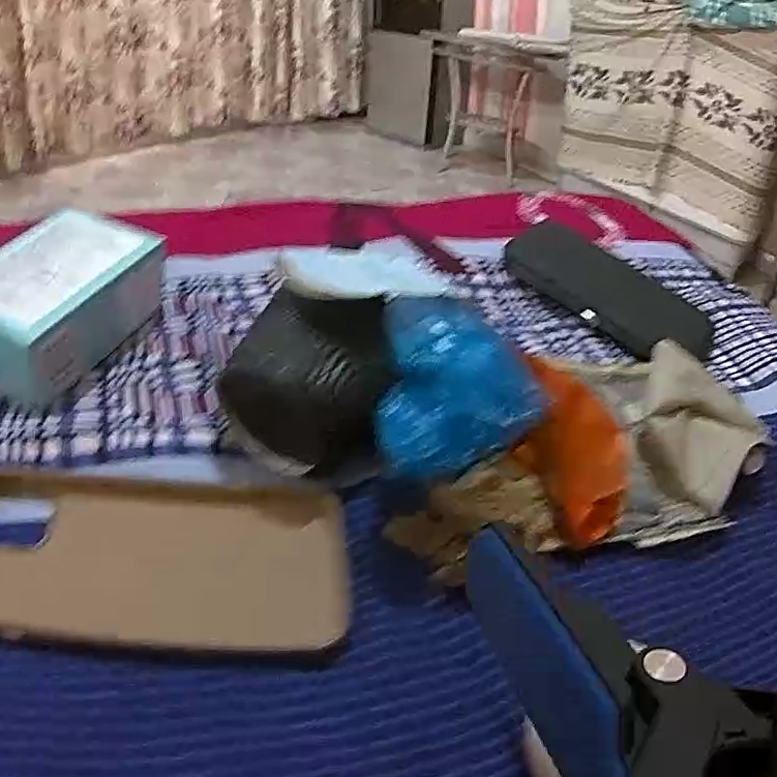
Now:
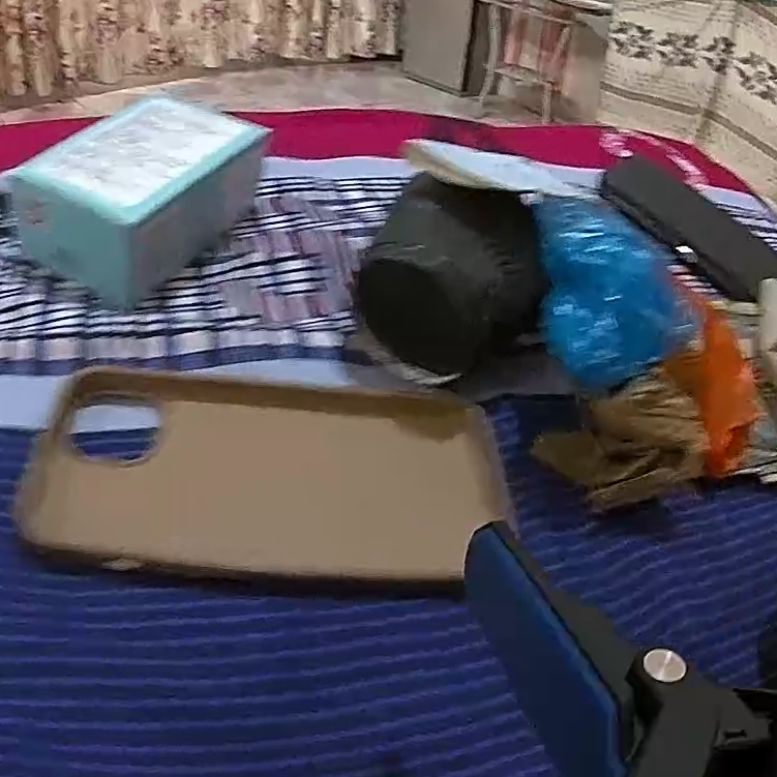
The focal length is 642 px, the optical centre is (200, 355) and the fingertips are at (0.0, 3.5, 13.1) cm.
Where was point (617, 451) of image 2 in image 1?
[461, 532]
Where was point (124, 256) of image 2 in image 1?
[27, 369]
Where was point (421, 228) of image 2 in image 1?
[276, 337]
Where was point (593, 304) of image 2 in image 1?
[424, 403]
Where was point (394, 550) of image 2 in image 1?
[250, 626]
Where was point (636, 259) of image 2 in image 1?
[475, 355]
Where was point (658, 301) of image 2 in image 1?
[495, 393]
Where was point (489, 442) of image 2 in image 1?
[342, 527]
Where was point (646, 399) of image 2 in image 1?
[482, 486]
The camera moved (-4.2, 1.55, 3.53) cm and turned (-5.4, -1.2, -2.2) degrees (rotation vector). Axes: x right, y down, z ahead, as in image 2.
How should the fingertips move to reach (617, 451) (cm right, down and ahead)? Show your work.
Match in image 1: (461, 532)
Lens distortion: too large to triangulate
Estimated depth ≈ 17.2 cm
Right of the camera ≈ 13.4 cm
Down from the camera ≈ 3.1 cm
From the fingertips = (right, down, depth) - fingertips = (13.4, 3.1, 17.2) - (0.0, 3.5, 13.1) = (13.4, -0.4, 4.1) cm
Between the fingers? no
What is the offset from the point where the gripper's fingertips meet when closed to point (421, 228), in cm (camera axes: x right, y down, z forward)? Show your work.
Match in image 1: (276, 337)
Lens distortion: too large to triangulate
Estimated depth ≈ 21.5 cm
Right of the camera ≈ 7.8 cm
Down from the camera ≈ -4.5 cm
From the fingertips = (right, down, depth) - fingertips = (7.8, -4.5, 21.5) - (0.0, 3.5, 13.1) = (7.8, -8.0, 8.4) cm
Between the fingers? no
